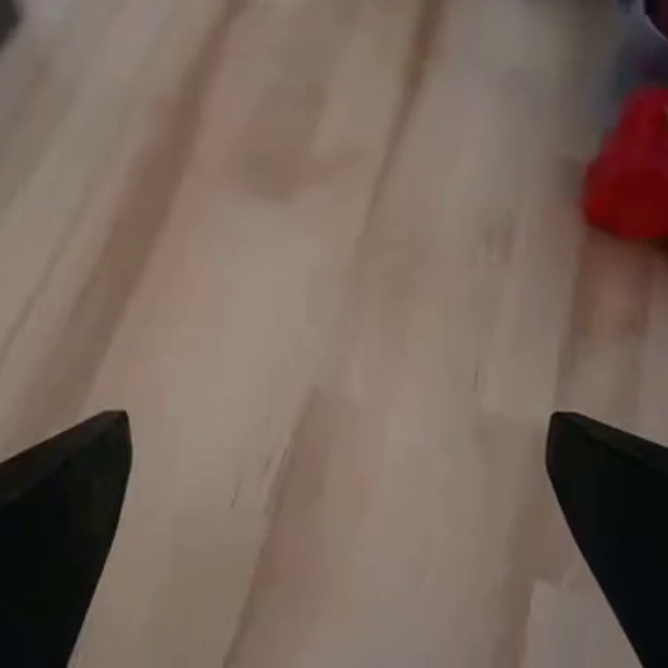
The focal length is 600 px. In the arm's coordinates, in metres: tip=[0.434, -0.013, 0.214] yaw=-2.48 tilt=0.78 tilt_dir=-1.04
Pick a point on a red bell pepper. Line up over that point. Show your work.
Red bell pepper: pixel (654, 175)
Where the gripper would land: (263, 548)
Gap right in the picture ≈ 0.205 m
Gap up in the picture ≈ 0.188 m
Picture right, in the arm's axes = (cos(yaw), sin(yaw)) = (cos(-2.48), sin(-2.48)) = (-0.789, -0.614)
Picture up, in the arm's axes = (-sin(yaw), cos(yaw)) = (0.614, -0.789)
Move = gap right × picture right + gap up × picture up = 0.205 × (-0.789, -0.614) + 0.188 × (0.614, -0.789) = (-0.046, -0.274) m
Target = tip + move = (0.434, -0.013) + (-0.046, -0.274) = (0.388, -0.287) m
Length of the move = √((-0.046)² + (-0.274)²) = 0.278 m
Lined up before the move (within 0.02 m)? 0.278 ≥ 0.02, so no
